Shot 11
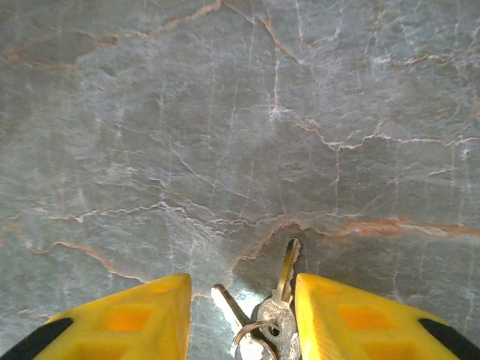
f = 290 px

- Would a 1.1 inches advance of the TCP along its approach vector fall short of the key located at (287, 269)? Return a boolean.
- False
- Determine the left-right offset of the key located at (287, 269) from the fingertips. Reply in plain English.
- 0.6 inches right to line up with the key located at (287, 269).
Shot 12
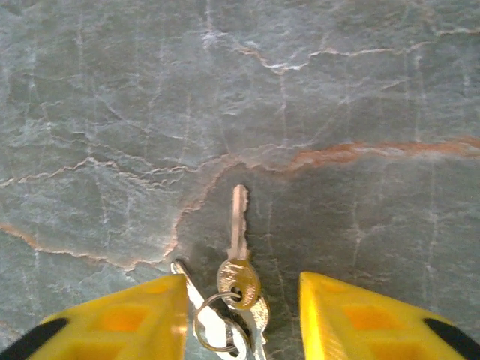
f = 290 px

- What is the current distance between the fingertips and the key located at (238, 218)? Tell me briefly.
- 0.9 inches.
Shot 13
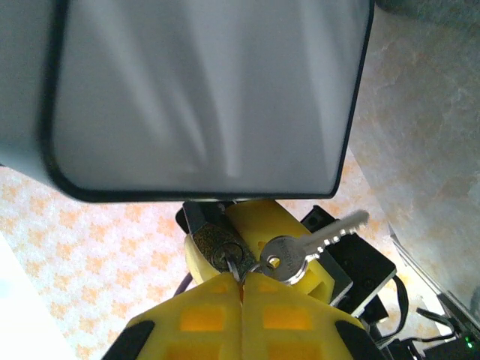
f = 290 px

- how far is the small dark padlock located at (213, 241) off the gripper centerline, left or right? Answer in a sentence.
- It comes to 0.4 inches left.
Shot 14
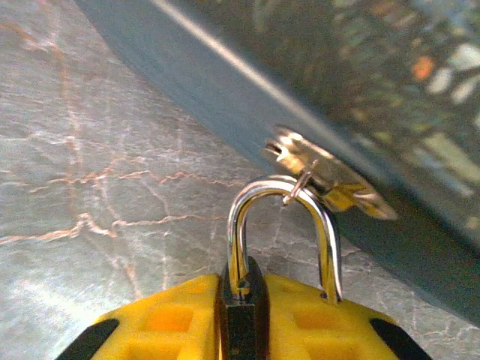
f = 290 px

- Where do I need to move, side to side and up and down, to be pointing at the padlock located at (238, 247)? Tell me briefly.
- 0.1 inches left and 0.9 inches up, roughly.
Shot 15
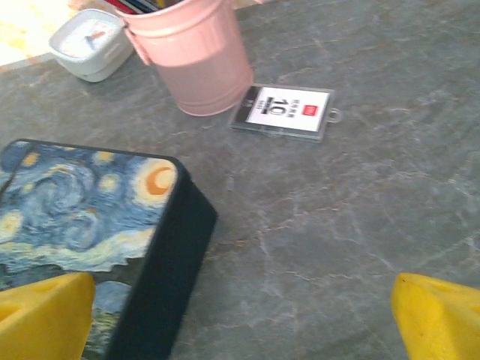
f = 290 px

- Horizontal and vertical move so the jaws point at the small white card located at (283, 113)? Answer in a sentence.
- It needs 1.4 inches right and 0.3 inches up.
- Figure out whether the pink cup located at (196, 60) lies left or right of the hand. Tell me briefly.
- From what I can see, left.
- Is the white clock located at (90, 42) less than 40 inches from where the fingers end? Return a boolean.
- True
